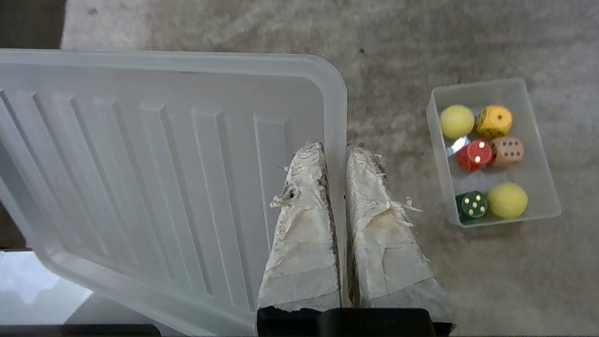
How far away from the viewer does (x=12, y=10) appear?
85.4cm

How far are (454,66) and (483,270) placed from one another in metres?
0.44

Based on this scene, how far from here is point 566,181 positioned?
0.64 metres

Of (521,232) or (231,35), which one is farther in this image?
(231,35)

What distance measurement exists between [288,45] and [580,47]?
2.127 feet

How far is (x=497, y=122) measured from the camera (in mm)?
617

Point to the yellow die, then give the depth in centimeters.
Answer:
[494, 122], 61.8 centimeters

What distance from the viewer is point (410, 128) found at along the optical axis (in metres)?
0.69

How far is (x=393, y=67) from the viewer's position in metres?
0.73

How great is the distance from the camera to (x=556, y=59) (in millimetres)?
700

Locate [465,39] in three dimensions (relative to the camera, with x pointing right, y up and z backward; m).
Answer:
(0.374, 0.291, -0.728)

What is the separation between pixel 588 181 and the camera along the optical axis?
2.086 feet

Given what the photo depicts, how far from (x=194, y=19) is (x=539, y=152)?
0.80 metres

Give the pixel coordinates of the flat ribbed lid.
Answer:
(135, 167)

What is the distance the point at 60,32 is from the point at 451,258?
3.445 feet

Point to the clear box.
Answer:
(539, 167)

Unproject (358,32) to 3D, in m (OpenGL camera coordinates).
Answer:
(0.136, 0.315, -0.755)

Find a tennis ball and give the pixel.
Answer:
(457, 122)

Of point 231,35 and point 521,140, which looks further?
point 231,35

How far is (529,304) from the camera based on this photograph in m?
0.59
